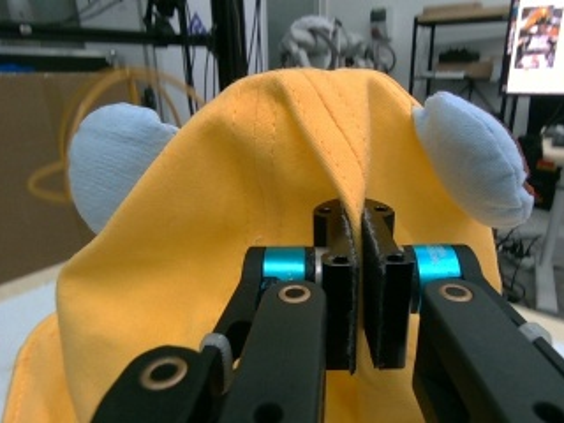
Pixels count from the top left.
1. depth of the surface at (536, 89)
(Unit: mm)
About 1412 millimeters from the camera.
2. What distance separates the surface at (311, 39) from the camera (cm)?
Somewhere near 280.1 centimeters.
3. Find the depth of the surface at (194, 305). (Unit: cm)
Looks like 12.2 centimeters.
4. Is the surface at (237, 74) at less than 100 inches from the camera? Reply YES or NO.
YES.
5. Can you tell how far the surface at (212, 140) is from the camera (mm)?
Estimated at 108 millimeters.
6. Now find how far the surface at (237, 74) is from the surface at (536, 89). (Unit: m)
I'd say 1.148 meters.
